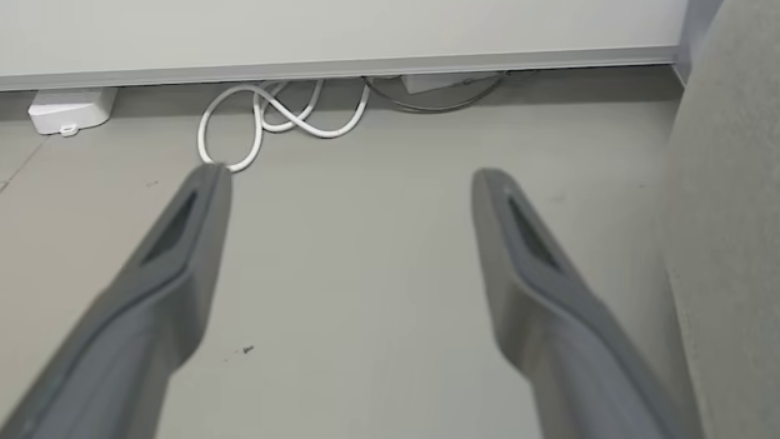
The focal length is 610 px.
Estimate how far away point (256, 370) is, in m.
0.478
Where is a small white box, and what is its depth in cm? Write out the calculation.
Location: (69, 109)
Opposite edges: (29, 114), (111, 110)
Size in pixels = sqrt((111 - 29)**2 + (114 - 110)**2) = 82 px
Actual size ~ 10.0 cm
Depth = focal length * actual size / size in pixels = 610 * 10.0 / 82 = 74.4 cm
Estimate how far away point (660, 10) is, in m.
0.575
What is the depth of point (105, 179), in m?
0.681
